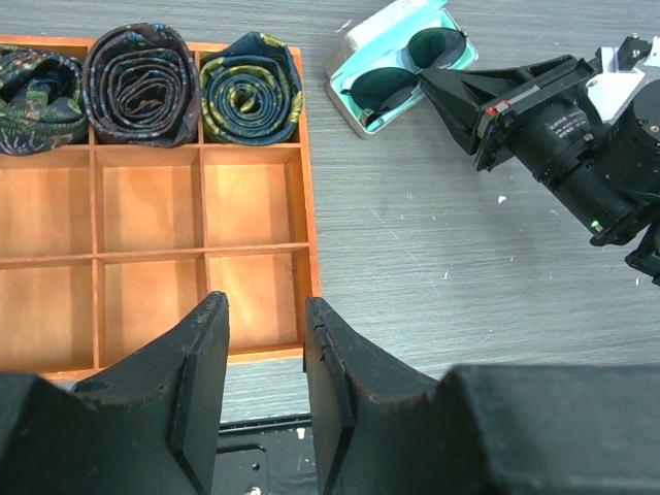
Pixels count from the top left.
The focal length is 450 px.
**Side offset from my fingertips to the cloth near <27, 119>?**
Maybe 0.162 m left.

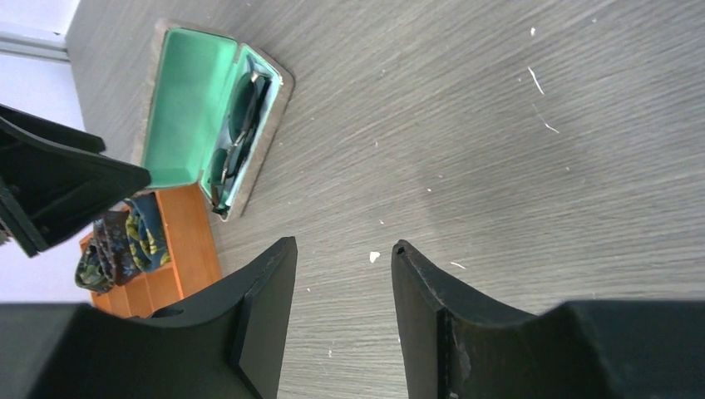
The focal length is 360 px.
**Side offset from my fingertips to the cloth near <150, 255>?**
Maybe 0.208 m left.

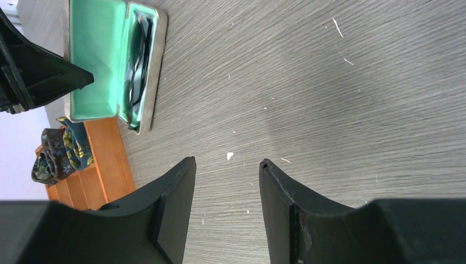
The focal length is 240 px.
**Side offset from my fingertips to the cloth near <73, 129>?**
Maybe 0.233 m left.

